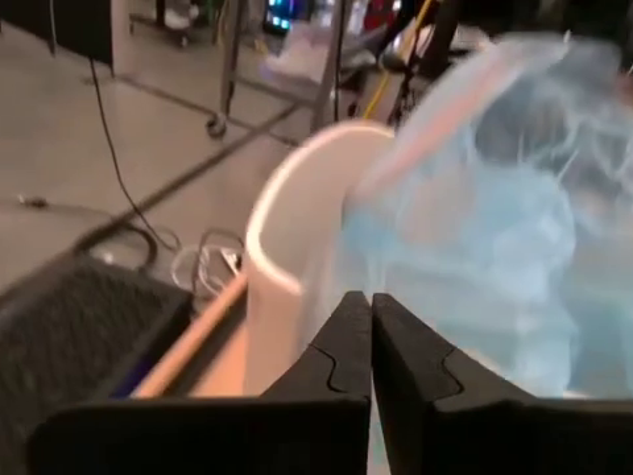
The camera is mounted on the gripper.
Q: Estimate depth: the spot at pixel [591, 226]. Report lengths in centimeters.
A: The depth is 18.1 centimeters.
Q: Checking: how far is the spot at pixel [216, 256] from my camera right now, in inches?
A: 70.2 inches or so.
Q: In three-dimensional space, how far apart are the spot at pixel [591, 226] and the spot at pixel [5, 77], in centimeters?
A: Approximately 348.9 centimeters.
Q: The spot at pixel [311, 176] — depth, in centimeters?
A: About 23.5 centimeters from the camera.
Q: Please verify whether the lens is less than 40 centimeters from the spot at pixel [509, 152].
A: Yes
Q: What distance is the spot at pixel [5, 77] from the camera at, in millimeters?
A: Roughly 2784 millimeters from the viewpoint.
